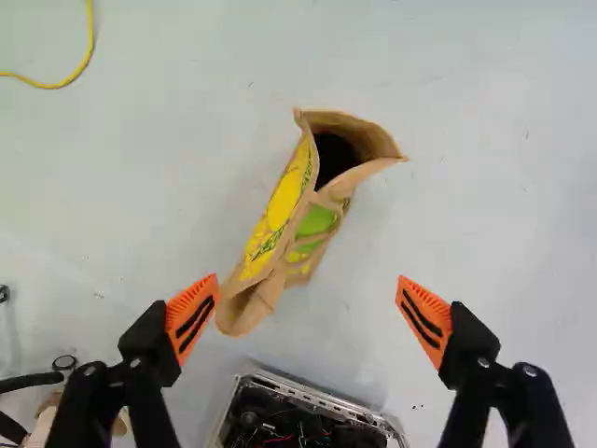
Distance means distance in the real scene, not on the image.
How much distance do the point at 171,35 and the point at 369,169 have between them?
29.66 inches

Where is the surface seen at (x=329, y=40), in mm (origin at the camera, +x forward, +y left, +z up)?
(641, -68, 567)

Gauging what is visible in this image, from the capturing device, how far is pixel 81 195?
27.87 inches

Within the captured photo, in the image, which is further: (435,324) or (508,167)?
(508,167)

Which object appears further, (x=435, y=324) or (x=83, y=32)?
(x=83, y=32)

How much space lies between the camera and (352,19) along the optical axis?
63.2 centimetres

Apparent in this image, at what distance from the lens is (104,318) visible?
2.485ft

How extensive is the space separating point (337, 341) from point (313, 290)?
193 millimetres

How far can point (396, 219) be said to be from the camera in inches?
27.66

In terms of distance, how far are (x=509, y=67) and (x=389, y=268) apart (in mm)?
707

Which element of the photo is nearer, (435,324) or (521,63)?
(435,324)

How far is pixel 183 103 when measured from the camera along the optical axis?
671mm

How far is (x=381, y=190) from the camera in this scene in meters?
0.692

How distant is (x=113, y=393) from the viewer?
0.335 feet

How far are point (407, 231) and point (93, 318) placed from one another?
1105mm

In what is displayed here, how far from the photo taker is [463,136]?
0.669m

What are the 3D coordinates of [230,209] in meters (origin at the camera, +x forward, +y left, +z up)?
(0.710, 0.242, 0.078)
